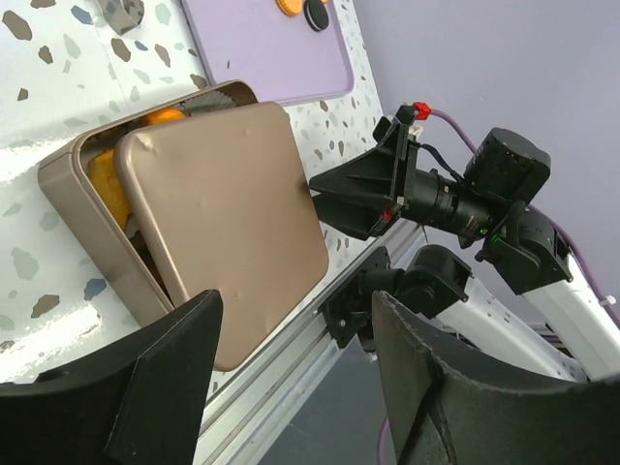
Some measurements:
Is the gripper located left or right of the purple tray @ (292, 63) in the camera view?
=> right
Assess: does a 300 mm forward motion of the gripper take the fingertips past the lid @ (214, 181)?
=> yes
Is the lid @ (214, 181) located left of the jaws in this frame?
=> yes
